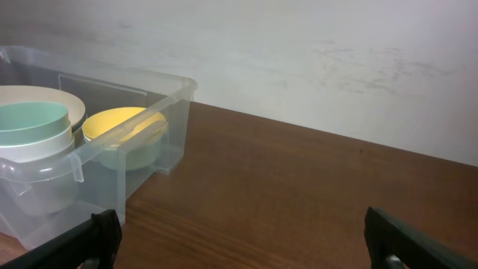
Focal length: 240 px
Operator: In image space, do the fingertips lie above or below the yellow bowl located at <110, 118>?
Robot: In the picture, the fingertips are below the yellow bowl located at <110, 118>.
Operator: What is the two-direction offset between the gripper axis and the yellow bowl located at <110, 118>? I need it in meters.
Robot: Go 0.216m to the left and 0.074m down.
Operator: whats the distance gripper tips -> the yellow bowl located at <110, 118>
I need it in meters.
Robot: Close to 0.382m.
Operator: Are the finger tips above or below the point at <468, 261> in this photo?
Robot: In the photo, the finger tips are above the point at <468, 261>.
